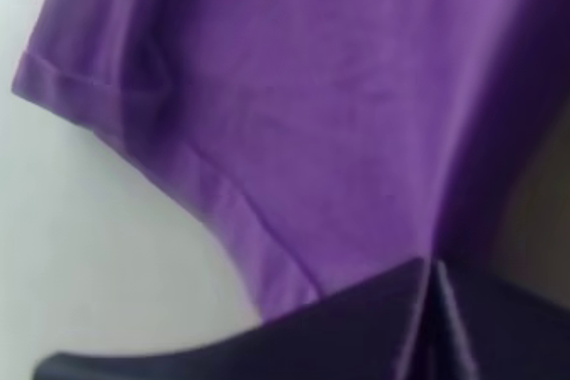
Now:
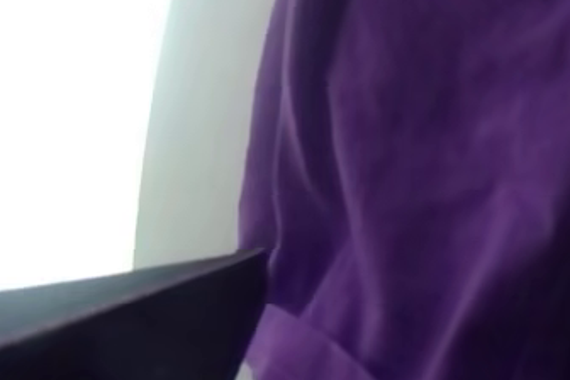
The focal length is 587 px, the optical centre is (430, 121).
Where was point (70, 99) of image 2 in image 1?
out of view
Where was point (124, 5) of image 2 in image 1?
out of view
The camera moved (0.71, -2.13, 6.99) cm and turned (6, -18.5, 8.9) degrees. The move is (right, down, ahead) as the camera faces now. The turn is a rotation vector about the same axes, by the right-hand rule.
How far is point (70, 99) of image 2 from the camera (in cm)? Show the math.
Match in image 1: out of view, so can't triangulate
Depth by eye ~ 45.5 cm
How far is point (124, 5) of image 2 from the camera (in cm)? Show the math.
Match in image 1: out of view, so can't triangulate
Depth by eye ~ 47.0 cm
